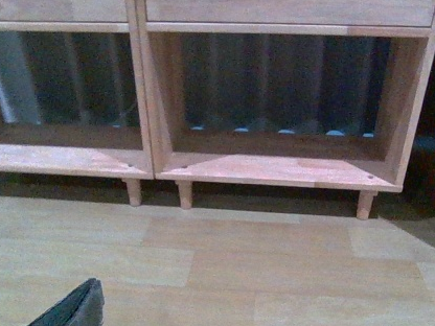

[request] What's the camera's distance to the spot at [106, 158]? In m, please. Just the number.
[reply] 1.13
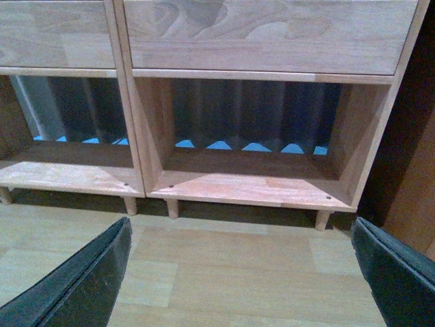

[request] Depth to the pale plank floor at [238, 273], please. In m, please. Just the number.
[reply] 0.71
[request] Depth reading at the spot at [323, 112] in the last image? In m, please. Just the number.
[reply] 0.90
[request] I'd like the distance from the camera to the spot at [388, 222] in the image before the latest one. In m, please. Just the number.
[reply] 1.02
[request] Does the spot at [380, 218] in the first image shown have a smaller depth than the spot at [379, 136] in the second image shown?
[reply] No.
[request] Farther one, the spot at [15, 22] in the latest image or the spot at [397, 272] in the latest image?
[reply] spot at [15, 22] in the latest image
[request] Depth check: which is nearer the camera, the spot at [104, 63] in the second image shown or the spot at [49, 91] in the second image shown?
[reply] spot at [104, 63] in the second image shown
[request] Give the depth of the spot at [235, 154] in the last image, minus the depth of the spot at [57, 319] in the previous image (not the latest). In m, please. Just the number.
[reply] 0.90
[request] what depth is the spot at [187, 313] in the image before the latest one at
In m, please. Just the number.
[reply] 0.78
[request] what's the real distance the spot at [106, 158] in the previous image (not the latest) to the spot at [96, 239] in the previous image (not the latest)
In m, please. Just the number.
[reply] 0.24
